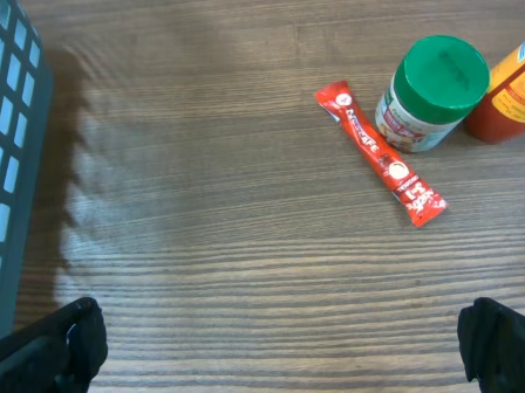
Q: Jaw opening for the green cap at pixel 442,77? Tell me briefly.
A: Side to side, the width of the green cap at pixel 442,77 is about 0.063 m.
